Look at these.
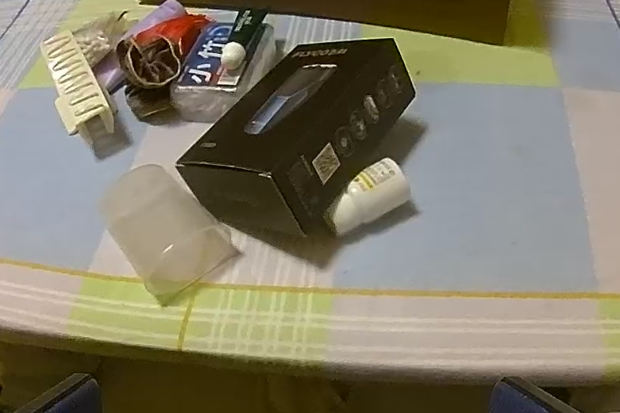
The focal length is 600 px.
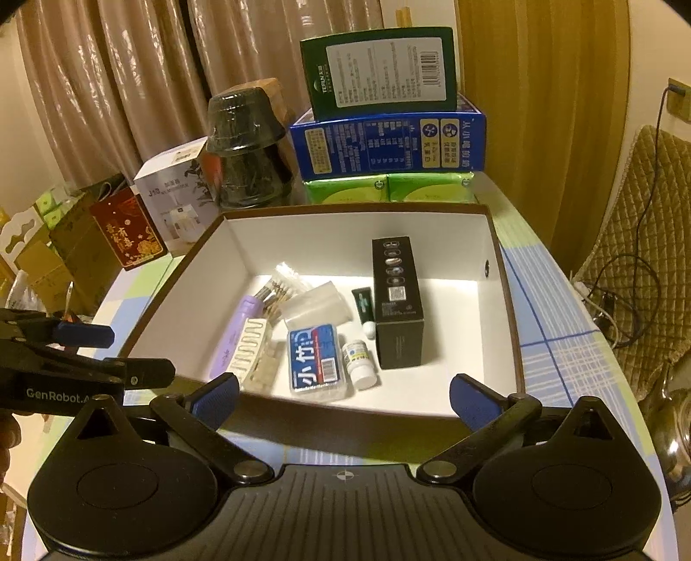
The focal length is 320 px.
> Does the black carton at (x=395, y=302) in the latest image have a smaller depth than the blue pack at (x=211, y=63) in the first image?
Yes
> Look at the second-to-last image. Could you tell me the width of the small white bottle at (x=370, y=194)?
0.027 meters
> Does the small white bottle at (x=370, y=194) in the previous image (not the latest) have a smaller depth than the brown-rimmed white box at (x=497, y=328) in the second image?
No
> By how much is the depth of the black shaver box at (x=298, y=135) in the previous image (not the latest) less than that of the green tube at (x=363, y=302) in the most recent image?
0.100 meters
